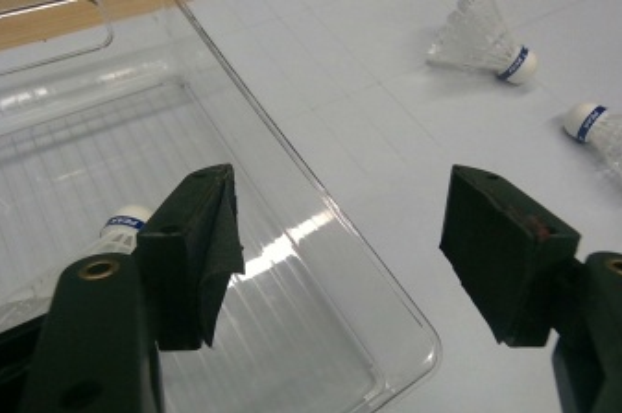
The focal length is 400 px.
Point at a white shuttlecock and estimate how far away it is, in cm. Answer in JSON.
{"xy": [475, 45], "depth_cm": 29.4}
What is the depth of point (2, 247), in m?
0.213
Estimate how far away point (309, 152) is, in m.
0.267
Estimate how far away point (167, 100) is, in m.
0.276
